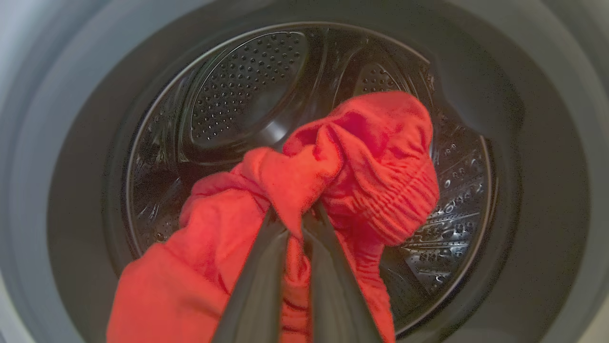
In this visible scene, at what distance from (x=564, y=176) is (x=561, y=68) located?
5.6 centimetres

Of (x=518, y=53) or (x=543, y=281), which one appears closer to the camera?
(x=518, y=53)

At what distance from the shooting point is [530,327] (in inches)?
5.11

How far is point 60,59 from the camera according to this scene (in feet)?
0.276

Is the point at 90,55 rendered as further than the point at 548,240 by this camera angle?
No

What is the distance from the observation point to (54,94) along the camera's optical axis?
8.8cm

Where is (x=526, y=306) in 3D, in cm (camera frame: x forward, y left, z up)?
(13.5, -13.6, -8.6)

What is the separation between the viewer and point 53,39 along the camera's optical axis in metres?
0.082

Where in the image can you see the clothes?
(371, 157)

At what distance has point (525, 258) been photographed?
0.137 metres

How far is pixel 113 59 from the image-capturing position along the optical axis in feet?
0.304

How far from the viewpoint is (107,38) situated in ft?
0.280

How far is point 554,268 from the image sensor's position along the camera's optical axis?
12.1 centimetres

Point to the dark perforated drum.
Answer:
(248, 85)

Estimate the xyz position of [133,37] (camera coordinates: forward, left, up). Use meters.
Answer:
(0.090, 0.067, 0.050)

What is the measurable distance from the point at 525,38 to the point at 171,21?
13.3cm

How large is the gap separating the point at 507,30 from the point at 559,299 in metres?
0.144
